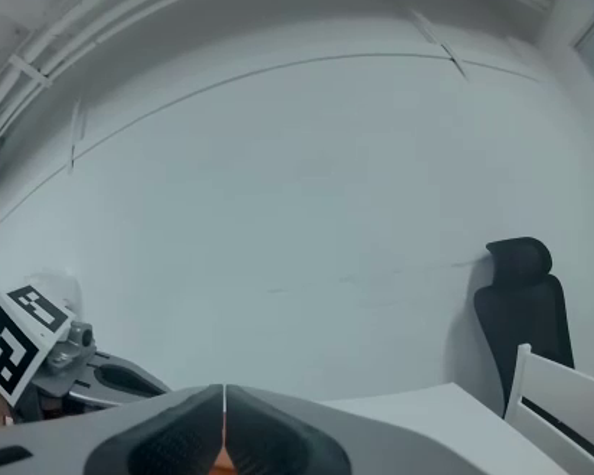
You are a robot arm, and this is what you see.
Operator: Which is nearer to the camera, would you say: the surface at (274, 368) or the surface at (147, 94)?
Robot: surface at (274, 368)
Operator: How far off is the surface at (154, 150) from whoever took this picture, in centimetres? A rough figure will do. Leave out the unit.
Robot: 94
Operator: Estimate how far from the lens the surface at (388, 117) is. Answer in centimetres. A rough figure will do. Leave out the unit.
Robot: 93
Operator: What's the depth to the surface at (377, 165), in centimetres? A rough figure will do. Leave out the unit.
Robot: 89
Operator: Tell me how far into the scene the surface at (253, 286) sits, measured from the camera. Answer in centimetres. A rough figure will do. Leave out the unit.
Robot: 80
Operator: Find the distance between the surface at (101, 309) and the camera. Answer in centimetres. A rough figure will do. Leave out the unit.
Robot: 78
